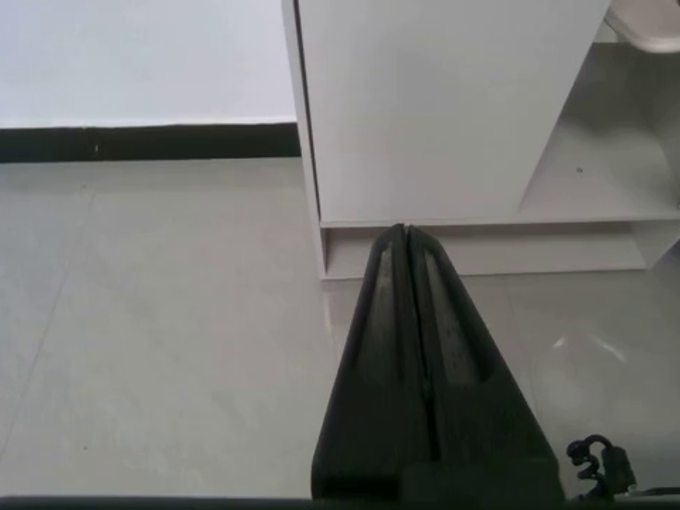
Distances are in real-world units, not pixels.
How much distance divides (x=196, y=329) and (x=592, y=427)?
0.42 m

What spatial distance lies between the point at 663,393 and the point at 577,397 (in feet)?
0.31

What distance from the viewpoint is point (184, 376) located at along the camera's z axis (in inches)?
19.09

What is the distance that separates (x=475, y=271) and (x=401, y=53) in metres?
0.30

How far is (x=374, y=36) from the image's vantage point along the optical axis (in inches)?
11.77

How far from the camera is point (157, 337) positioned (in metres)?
0.51

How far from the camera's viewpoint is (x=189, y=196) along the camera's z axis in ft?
2.02

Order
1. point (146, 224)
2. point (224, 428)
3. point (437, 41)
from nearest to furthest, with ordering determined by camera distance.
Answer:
point (437, 41) → point (224, 428) → point (146, 224)

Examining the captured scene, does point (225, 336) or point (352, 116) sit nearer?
point (352, 116)

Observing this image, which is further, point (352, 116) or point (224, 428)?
point (224, 428)

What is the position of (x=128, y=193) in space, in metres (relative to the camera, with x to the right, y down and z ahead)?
(-0.275, -0.080, 0.619)

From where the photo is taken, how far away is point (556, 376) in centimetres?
47.3

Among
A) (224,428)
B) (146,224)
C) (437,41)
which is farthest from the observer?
(146,224)

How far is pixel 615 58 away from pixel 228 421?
0.60 metres

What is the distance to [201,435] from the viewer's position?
1.481 feet

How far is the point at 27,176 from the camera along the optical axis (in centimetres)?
64.0

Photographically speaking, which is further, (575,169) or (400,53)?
(575,169)

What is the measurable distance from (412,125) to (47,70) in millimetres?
447

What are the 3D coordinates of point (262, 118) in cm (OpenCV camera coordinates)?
(-9.8, -17.5, 60.0)

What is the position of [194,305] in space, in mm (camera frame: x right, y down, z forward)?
(-163, 57, 531)

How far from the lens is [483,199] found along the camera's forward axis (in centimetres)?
42.6

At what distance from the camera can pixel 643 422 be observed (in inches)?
17.44

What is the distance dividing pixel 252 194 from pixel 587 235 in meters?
0.42
